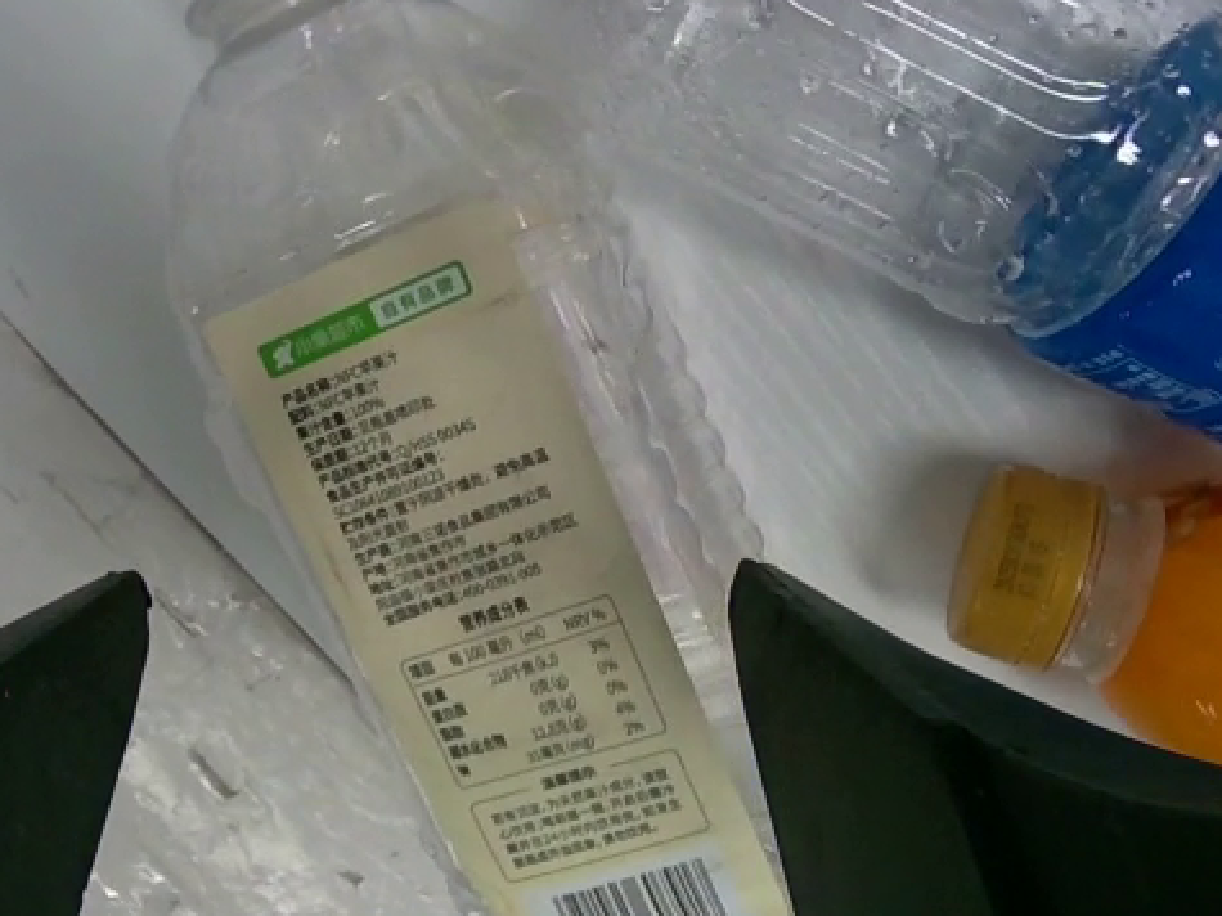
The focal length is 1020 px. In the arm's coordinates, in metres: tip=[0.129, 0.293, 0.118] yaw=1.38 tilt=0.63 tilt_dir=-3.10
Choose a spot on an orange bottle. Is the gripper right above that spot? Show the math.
Orange bottle: pixel (1156, 598)
Going straight down, the gripper lands at: (456, 553)
Gap right in the image ≈ 0.123 m
Gap up in the image ≈ -0.019 m
Image right, in the arm's axes = (cos(yaw), sin(yaw)) = (cos(1.38), sin(1.38)) = (0.190, 0.982)
Image up, in the arm's axes = (-sin(yaw), cos(yaw)) = (-0.982, 0.190)
Move = gap right * image right + gap up * image up = 0.123 * (0.190, 0.982) + (-0.019) * (-0.982, 0.190) = (0.042, 0.117) m
Goal = tip + move = (0.129, 0.293) + (0.042, 0.117) = (0.171, 0.410) m
Distance to move = sqrt(0.042^2 + 0.117^2) = 0.124 m
Lined up (within 0.02 m)? 0.124 >= 0.02, so no
